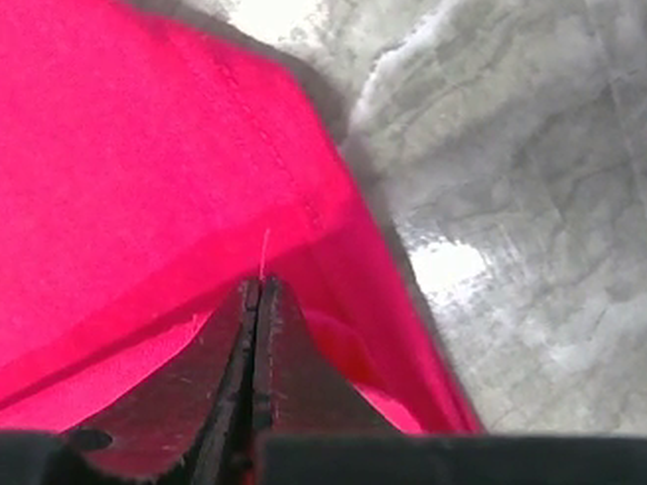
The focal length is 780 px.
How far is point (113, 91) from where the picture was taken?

About 0.173m.

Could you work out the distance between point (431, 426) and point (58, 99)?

About 0.118m.

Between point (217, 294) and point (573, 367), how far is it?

About 0.085m.

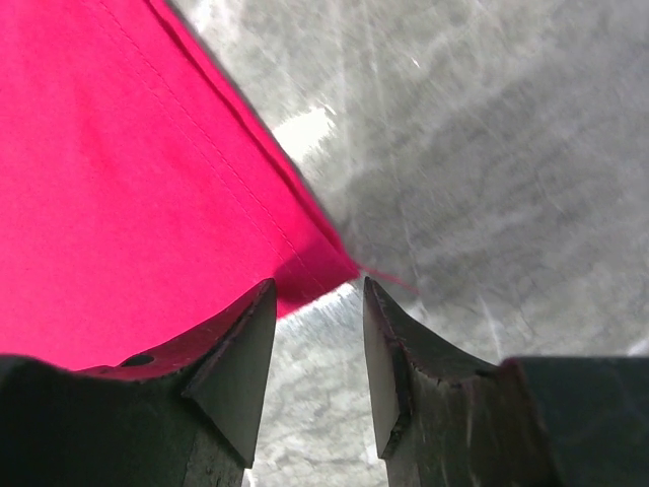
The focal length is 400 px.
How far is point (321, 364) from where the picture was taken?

About 0.169m.

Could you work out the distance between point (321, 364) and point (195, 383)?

About 0.108m.

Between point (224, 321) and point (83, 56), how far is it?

About 0.107m.

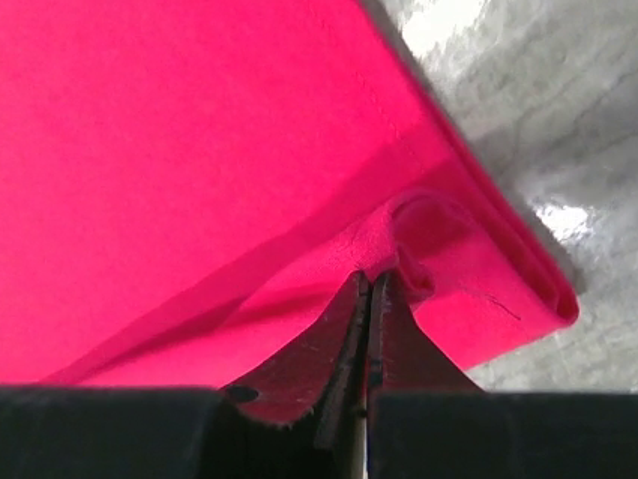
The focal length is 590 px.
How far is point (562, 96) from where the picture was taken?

About 0.144m.

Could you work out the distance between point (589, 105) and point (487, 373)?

About 0.098m.

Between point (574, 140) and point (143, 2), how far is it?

About 0.138m.

